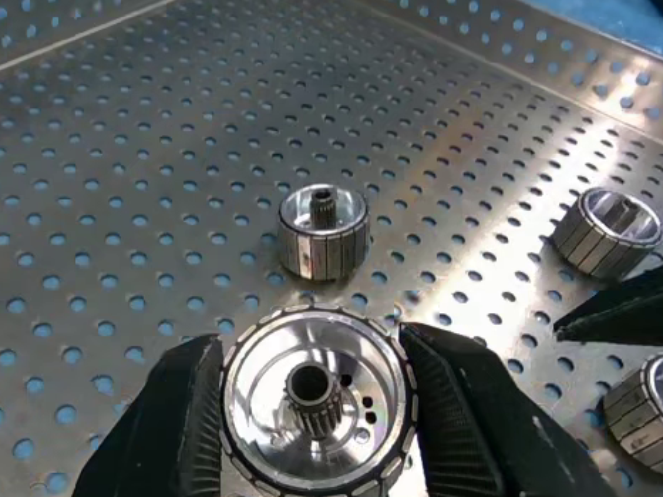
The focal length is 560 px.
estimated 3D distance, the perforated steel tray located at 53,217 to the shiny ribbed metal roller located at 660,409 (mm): 232
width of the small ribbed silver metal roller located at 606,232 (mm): 40
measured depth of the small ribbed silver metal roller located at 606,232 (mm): 231
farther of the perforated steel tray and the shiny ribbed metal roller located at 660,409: perforated steel tray
